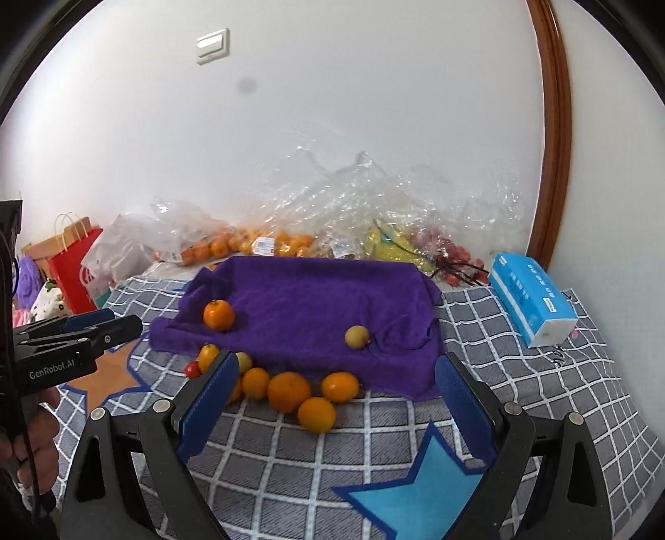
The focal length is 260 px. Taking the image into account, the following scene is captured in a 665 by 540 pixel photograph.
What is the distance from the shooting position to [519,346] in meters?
0.27

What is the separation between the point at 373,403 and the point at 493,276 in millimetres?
288

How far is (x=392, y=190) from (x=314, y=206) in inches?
6.55

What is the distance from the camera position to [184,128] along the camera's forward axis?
1.498ft

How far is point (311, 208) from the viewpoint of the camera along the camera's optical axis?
1.614 feet

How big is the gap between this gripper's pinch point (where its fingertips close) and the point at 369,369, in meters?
0.13

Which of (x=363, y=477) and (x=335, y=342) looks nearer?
(x=363, y=477)

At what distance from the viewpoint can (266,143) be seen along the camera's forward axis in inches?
18.76

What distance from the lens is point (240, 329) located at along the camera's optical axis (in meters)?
0.33

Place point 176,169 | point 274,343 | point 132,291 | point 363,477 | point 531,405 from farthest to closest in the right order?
point 176,169 > point 132,291 > point 274,343 > point 531,405 > point 363,477

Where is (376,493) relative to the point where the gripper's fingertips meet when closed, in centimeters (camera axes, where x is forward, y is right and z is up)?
(2.4, 3.1, -13.3)

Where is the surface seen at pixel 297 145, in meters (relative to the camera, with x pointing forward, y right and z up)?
(0.478, -0.084, 0.288)

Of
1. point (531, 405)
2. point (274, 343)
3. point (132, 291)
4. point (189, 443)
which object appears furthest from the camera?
point (132, 291)

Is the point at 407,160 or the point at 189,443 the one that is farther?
the point at 407,160

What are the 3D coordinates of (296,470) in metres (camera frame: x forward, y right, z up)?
(0.176, -0.035, -0.161)

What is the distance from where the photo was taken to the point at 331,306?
14.49 inches

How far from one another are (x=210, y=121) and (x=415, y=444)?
68.3 centimetres

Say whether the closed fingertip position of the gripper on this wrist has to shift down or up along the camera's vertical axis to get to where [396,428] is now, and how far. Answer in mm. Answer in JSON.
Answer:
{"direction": "down", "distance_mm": 99}

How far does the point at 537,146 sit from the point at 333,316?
1.988 feet

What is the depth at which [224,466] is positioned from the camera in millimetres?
169

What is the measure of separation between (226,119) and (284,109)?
13.9 cm

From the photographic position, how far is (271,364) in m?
0.26

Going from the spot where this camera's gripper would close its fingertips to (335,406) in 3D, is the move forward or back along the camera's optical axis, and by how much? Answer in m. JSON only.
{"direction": "forward", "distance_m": 0.105}

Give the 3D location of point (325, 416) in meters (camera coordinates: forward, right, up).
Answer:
(0.205, -0.011, -0.117)

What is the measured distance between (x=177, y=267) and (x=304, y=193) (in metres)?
0.33

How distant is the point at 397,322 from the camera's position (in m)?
0.32

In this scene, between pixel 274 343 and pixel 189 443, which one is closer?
pixel 189 443
